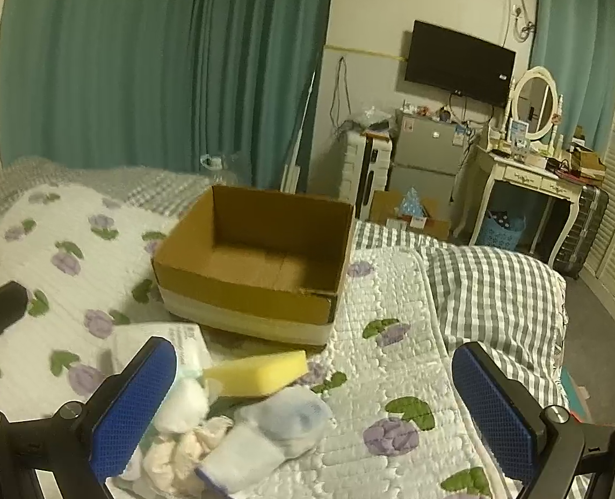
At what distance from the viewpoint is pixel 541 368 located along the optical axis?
326 mm

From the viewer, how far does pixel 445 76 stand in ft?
5.947

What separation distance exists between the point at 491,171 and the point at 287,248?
169.8cm

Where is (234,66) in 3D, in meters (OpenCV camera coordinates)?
(-0.532, -1.312, 2.078)

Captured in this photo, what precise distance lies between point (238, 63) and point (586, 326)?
2920 mm

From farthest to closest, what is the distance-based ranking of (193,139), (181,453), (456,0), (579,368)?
(193,139), (456,0), (579,368), (181,453)

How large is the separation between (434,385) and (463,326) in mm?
121

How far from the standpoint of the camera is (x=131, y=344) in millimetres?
300

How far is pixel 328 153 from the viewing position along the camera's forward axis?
2.249 metres

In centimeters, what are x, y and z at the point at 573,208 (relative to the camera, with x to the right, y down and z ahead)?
(175.8, -26.5, 165.5)

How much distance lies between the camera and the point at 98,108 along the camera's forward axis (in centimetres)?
126.4

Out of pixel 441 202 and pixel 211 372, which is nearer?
pixel 211 372

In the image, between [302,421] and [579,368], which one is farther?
[579,368]

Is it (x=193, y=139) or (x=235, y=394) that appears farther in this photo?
(x=193, y=139)

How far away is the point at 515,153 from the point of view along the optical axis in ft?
5.732

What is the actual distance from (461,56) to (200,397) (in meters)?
2.285

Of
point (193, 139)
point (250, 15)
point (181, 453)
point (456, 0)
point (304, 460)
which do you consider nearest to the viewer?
point (181, 453)

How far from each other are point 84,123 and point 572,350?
269.7cm

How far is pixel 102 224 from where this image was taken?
0.495m

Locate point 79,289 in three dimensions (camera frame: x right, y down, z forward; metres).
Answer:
(-0.320, 0.057, 0.382)

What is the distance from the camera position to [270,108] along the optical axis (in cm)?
219.2

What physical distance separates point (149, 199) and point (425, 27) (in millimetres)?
1994

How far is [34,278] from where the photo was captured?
335mm
